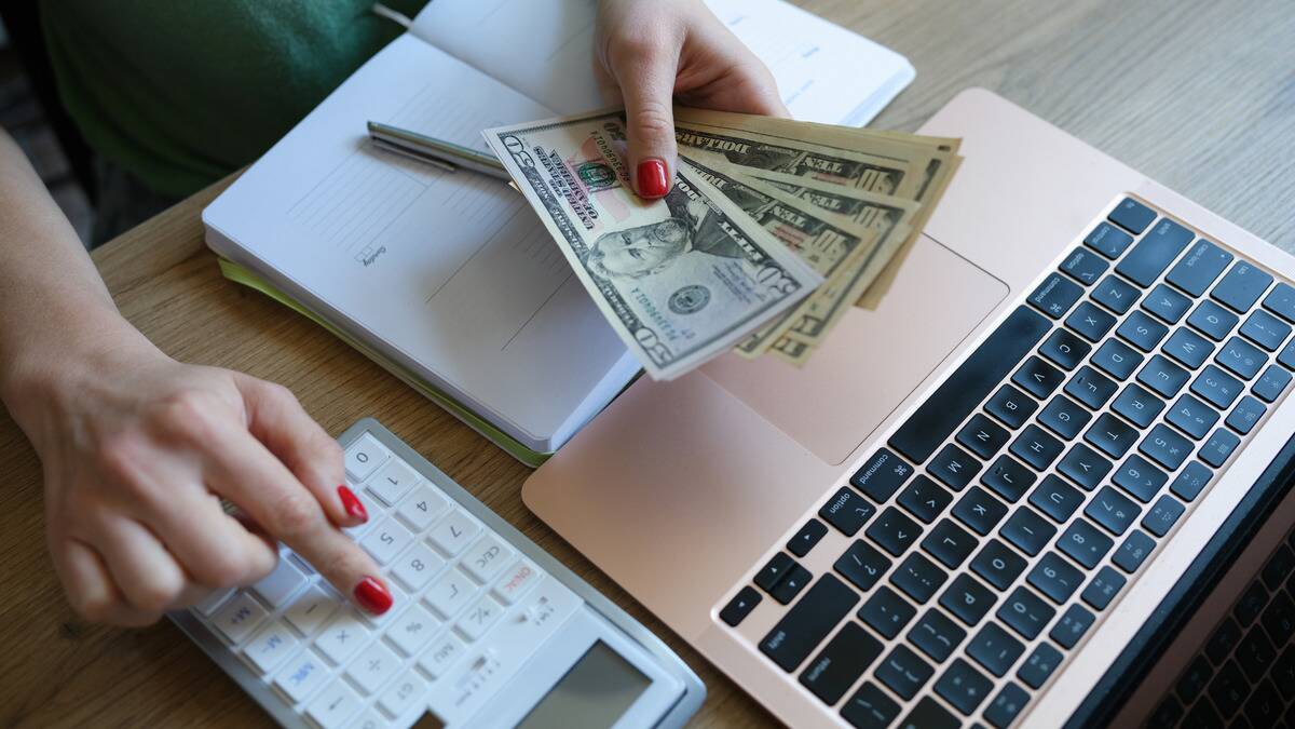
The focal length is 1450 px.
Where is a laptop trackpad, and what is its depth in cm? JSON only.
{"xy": [868, 354], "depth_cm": 64.1}
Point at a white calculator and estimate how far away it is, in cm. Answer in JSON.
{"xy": [439, 621], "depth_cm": 55.7}
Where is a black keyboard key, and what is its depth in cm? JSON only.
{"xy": [969, 385], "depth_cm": 62.7}
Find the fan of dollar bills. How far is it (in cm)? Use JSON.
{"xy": [730, 225], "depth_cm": 63.2}
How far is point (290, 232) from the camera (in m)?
0.67
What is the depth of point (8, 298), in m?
0.62
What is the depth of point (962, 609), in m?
0.57
